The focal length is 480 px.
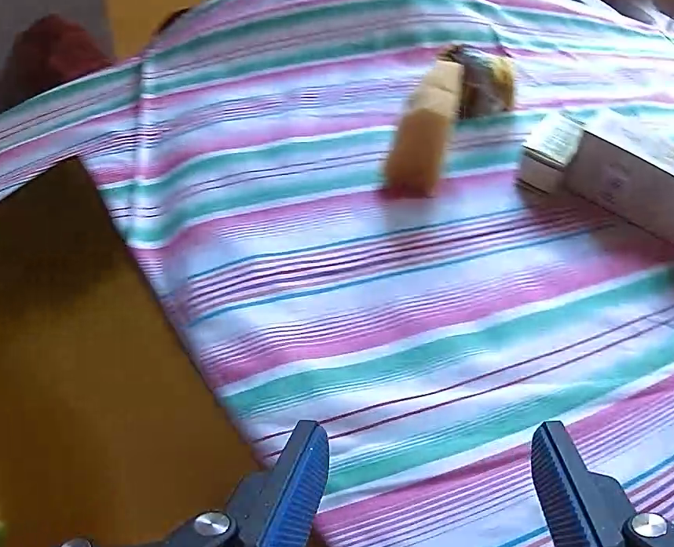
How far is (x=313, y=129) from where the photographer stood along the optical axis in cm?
34.6

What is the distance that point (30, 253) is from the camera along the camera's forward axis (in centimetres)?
26.9

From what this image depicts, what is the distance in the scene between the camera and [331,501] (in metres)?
0.18

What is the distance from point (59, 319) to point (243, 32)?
312 mm

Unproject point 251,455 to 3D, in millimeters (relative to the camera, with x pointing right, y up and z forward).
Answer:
(-30, -60, 152)

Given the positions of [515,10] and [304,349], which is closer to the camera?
[304,349]

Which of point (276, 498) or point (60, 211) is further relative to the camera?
point (60, 211)

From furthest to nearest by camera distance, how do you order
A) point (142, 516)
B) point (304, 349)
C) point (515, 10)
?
point (515, 10) > point (304, 349) > point (142, 516)

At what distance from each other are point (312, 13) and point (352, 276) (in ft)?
0.99

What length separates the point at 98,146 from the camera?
35.0 centimetres

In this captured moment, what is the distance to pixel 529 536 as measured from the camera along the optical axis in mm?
162

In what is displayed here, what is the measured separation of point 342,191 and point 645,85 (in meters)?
0.38

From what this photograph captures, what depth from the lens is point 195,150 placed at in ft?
1.10

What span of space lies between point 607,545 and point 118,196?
334mm

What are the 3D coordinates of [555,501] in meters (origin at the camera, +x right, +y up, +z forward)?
(0.042, -0.045, 0.080)

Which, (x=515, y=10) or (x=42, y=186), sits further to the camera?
(x=515, y=10)

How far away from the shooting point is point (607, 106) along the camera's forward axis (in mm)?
381

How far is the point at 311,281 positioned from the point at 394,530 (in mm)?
133

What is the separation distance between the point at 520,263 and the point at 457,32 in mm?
286

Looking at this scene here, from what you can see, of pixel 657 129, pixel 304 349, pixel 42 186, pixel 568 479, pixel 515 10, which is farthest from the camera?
pixel 515 10

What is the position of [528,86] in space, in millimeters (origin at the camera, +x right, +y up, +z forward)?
(169, 176, 396)

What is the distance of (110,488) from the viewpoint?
183 millimetres

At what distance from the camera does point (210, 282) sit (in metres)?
0.26
